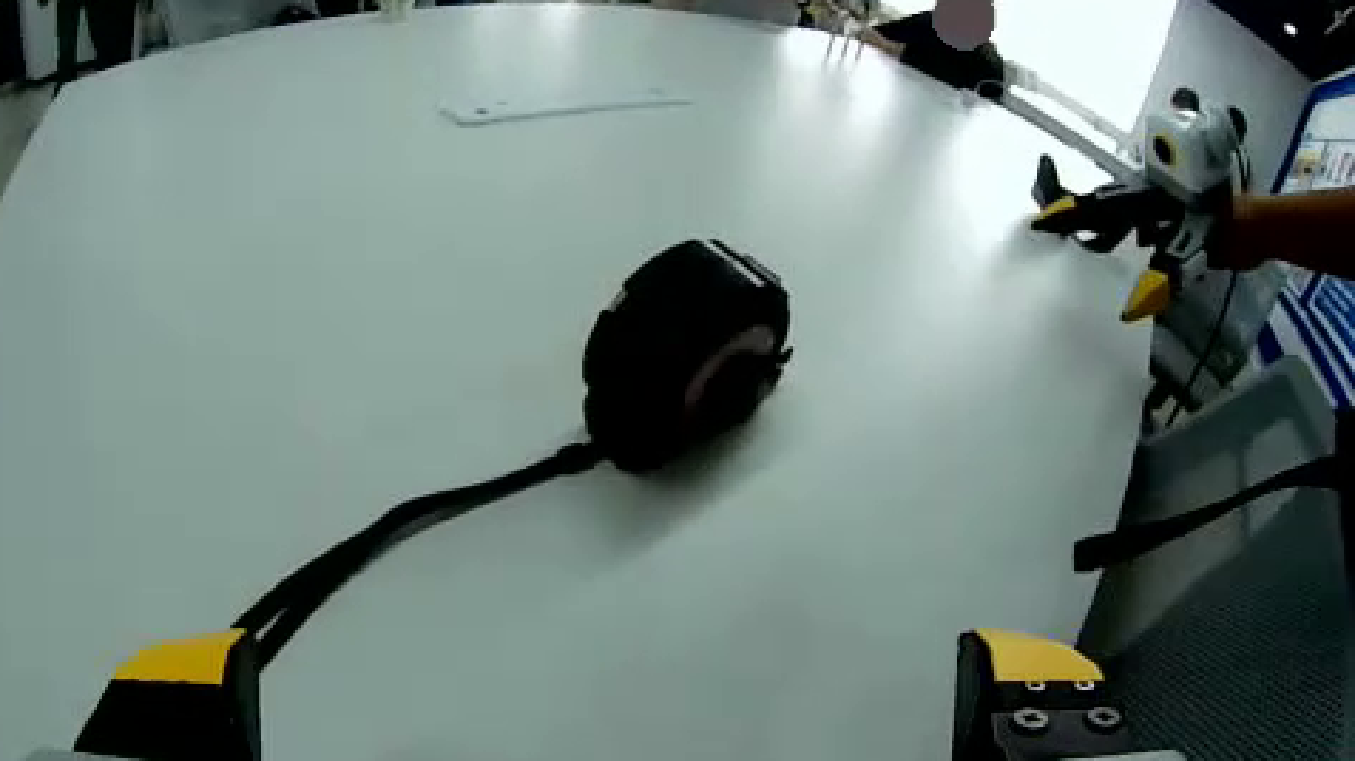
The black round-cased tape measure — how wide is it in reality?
I'd say 99 millimeters.
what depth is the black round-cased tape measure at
Depth: 210 millimeters.
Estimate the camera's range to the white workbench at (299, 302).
Its depth is about 296 millimeters.
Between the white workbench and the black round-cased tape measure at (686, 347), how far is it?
Straight line: 220 millimeters.
